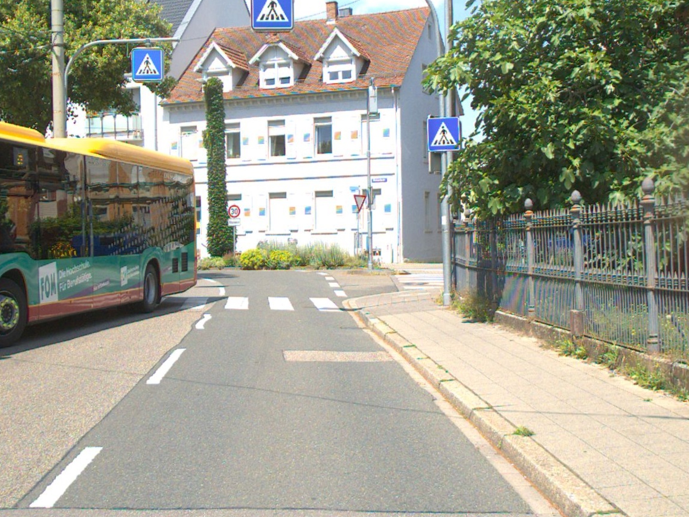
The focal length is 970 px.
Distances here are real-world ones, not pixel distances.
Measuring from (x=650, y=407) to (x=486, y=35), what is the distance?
789 cm

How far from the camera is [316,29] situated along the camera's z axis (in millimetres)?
54910

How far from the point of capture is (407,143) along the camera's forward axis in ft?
162

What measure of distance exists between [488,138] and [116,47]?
1679cm

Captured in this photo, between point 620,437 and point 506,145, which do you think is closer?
point 620,437

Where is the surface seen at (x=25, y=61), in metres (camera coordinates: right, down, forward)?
(-9.17, -5.38, 27.53)

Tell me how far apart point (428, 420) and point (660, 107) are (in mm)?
7285

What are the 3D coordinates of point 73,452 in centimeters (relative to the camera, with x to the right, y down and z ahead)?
(-190, 130, 682)

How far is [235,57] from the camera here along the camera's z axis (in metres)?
52.9

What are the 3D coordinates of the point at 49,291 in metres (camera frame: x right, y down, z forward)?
(-4.43, 0.48, 14.49)

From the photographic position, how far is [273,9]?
1824 centimetres

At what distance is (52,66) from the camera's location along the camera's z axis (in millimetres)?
27863

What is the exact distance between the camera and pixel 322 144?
52381 mm

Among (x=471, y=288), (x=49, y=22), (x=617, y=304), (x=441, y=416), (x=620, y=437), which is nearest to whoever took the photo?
(x=620, y=437)

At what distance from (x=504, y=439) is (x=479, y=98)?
27.4 ft

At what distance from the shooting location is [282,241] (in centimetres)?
4451

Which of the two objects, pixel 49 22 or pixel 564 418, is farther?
pixel 49 22

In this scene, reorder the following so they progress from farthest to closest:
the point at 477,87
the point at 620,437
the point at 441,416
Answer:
the point at 477,87 → the point at 441,416 → the point at 620,437

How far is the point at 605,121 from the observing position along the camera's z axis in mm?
13253

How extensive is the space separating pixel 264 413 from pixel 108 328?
26.3 ft

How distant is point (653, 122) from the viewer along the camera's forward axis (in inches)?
541

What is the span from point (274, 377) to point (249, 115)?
137 ft

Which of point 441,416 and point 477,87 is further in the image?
point 477,87
